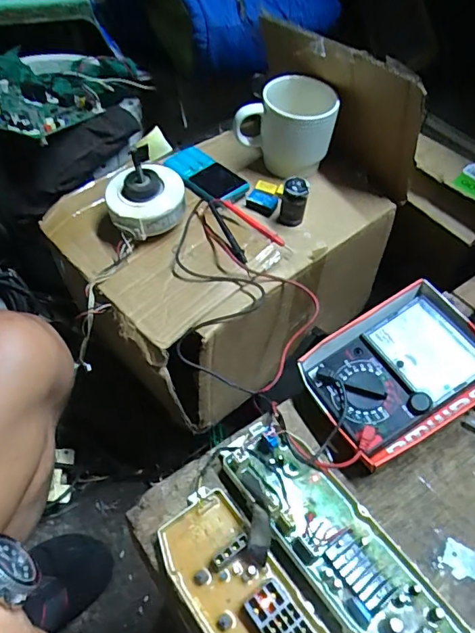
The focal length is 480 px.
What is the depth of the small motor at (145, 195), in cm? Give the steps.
Edges: (111, 178), (179, 223)
Actual span ≈ 9.2 cm
Span in pixels = √((179 − 111)² + (223 − 178)²) = 82 px
Depth = focal length × actual span ÷ span in pixels = 480 × 9.2 ÷ 82 = 53.9 cm
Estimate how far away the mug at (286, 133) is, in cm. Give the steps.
Edges: (336, 92), (264, 165)
Actual span ≈ 13.1 cm
Span in pixels = √((336 − 264)² + (165 − 92)²) = 103 px
Depth = focal length × actual span ÷ span in pixels = 480 × 13.1 ÷ 103 = 61.0 cm
